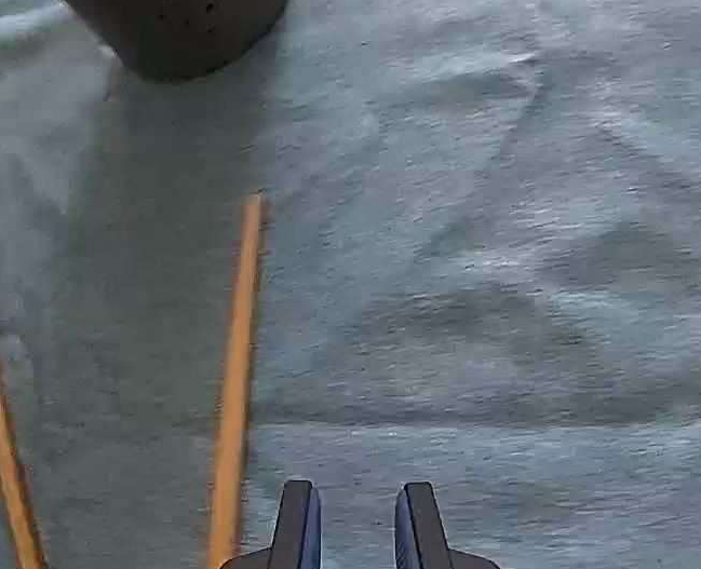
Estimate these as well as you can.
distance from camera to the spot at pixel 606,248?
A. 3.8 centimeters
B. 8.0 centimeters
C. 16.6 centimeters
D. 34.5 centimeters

C. 16.6 centimeters

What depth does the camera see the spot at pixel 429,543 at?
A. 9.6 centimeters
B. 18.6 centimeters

A. 9.6 centimeters

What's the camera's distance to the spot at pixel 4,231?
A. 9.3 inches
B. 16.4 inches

A. 9.3 inches

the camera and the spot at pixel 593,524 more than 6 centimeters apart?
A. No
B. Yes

B. Yes

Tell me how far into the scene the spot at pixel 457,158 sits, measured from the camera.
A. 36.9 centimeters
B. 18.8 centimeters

B. 18.8 centimeters

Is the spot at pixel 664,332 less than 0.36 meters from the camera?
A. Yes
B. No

A. Yes

